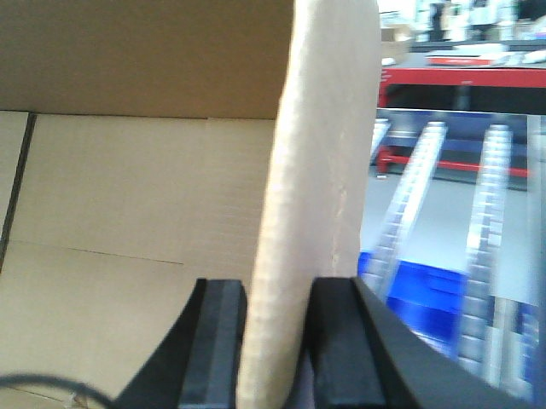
Between the point at (99, 59) and the point at (232, 354), the more distant from the lens is the point at (99, 59).
The point at (155, 212) sits 37.1 cm from the camera.
Between the point at (337, 365) and the point at (200, 100), the object deeper in the scene is the point at (200, 100).
From the lens, the point at (182, 301) is about 35.0 cm away.
